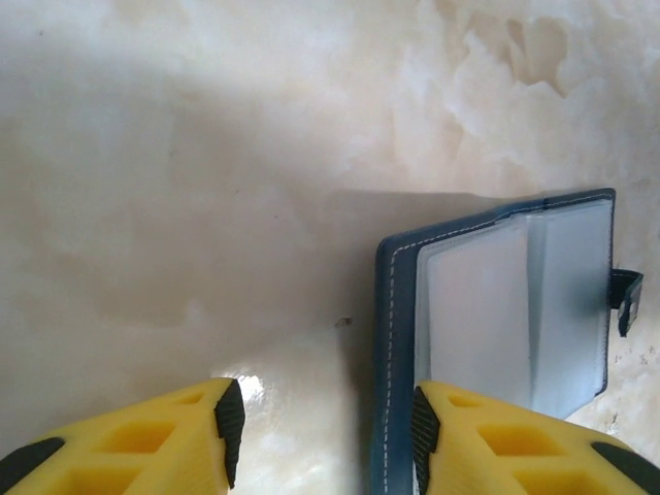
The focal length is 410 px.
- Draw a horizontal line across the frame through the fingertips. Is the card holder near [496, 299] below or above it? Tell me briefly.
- In the frame, the card holder near [496, 299] is above the fingertips.
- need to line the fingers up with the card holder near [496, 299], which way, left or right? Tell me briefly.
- Looks like right.
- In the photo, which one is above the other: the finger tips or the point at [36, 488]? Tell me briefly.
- The finger tips appear above the point at [36, 488] in the photo.
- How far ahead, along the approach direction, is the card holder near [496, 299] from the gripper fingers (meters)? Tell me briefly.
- Around 0.052 m to go.
